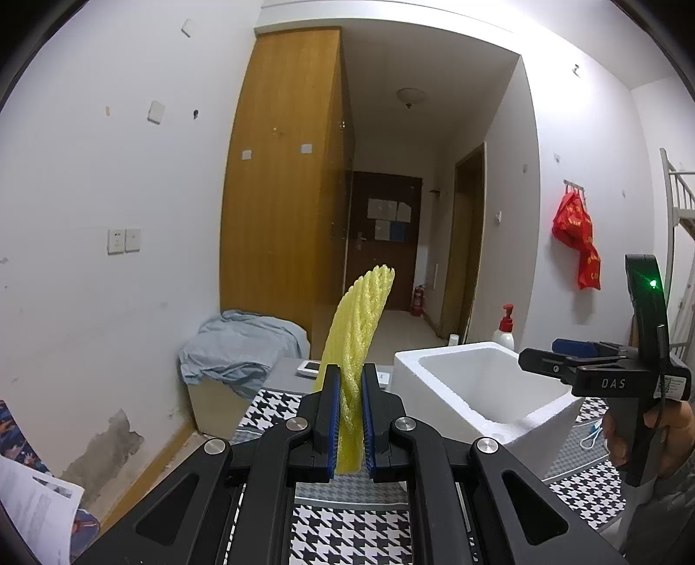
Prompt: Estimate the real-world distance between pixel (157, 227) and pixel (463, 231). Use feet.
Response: about 9.1 ft

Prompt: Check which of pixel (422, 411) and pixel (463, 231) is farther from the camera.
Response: pixel (463, 231)

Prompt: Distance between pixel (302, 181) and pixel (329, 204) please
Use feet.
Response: about 1.4 ft

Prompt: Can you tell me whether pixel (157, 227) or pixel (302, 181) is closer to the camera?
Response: pixel (157, 227)

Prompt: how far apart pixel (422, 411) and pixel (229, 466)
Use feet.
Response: about 0.7 ft

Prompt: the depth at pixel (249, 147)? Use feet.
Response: about 4.3 ft

